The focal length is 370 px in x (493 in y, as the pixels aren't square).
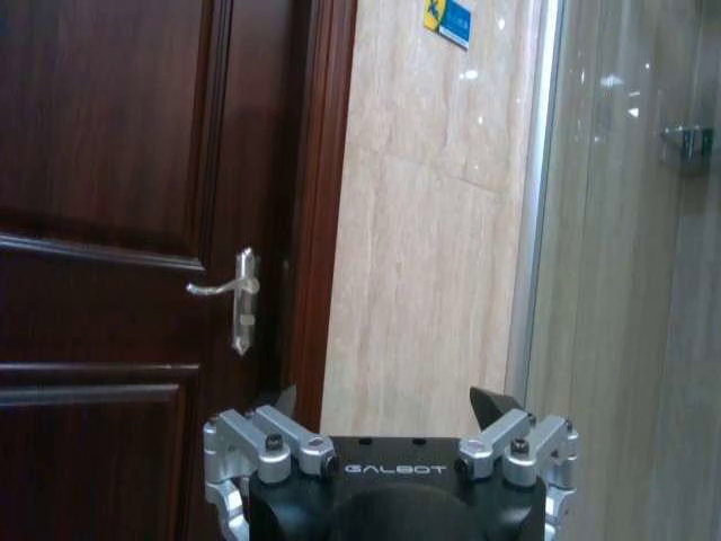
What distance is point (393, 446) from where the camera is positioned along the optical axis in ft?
0.469

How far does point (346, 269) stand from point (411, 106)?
274 millimetres

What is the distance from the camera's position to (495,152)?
82.4 centimetres

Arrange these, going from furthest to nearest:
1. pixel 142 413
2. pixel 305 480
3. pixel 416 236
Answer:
pixel 416 236 > pixel 142 413 > pixel 305 480

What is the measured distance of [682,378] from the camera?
1.191m

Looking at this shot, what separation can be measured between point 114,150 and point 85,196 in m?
0.067

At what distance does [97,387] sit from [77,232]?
177 millimetres

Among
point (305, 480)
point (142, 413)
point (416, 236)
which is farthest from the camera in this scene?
point (416, 236)

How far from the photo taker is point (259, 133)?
0.657 m

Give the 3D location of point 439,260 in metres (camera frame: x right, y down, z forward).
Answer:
(0.148, -0.025, 0.754)

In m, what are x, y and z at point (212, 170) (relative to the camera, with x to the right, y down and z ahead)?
(-0.265, -0.136, 0.626)

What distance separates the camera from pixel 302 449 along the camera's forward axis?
0.441ft

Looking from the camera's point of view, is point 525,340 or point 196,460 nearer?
point 196,460

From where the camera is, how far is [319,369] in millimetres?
610

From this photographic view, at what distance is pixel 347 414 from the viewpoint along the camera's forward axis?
0.662 m

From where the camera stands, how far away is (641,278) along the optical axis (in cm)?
113.0

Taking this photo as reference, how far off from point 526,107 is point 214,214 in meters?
0.720

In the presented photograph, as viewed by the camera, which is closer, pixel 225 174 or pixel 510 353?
pixel 225 174

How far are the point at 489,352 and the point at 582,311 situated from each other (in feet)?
1.145

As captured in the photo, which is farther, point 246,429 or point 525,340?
point 525,340

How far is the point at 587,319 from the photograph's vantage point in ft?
3.263

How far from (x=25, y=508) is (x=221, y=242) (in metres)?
0.393

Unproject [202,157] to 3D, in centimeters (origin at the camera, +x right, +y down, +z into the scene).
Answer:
(-27.9, -15.2, 61.8)
